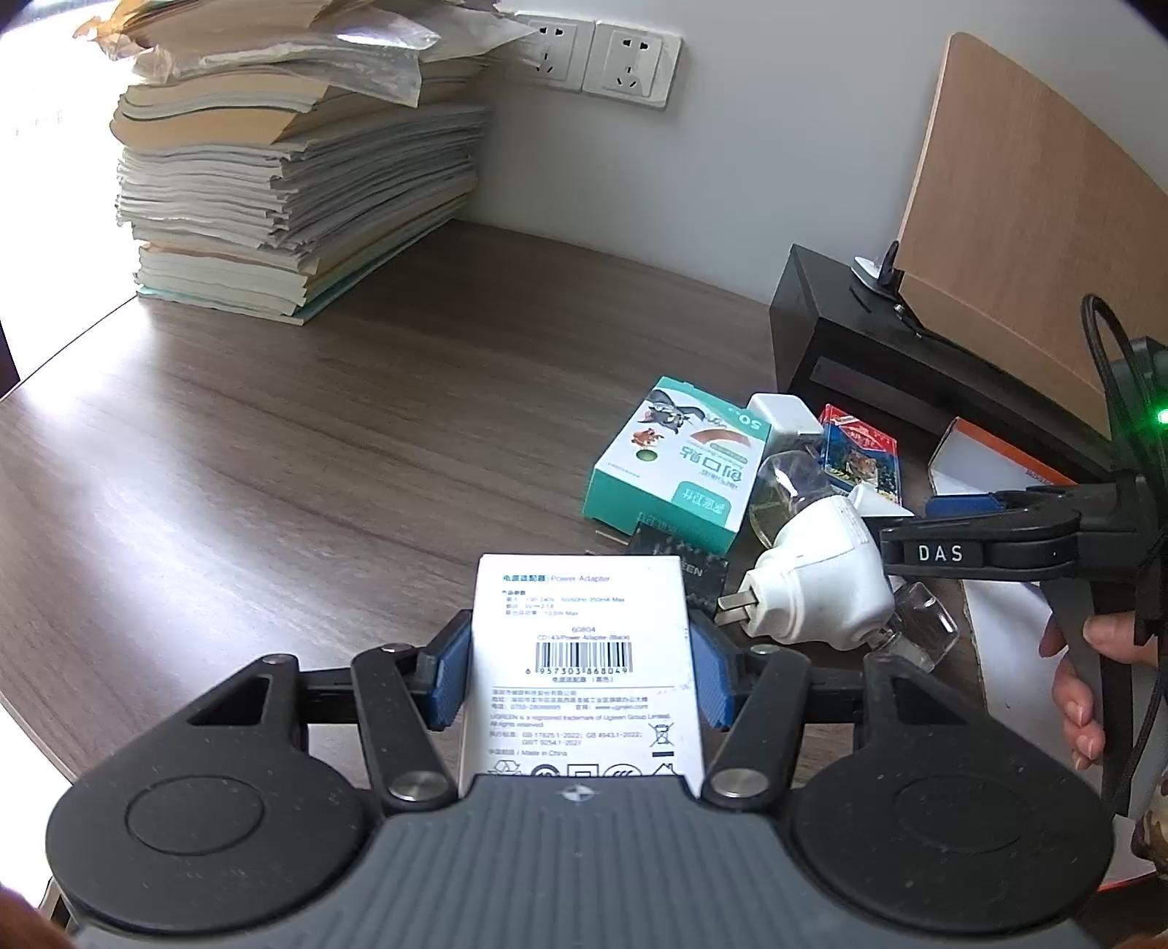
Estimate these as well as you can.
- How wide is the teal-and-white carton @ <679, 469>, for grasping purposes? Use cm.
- 7.0 cm
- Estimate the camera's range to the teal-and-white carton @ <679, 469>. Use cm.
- 25.1 cm
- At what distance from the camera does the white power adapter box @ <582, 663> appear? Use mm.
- 130 mm
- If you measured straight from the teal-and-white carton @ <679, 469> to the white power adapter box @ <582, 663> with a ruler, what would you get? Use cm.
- 14.0 cm
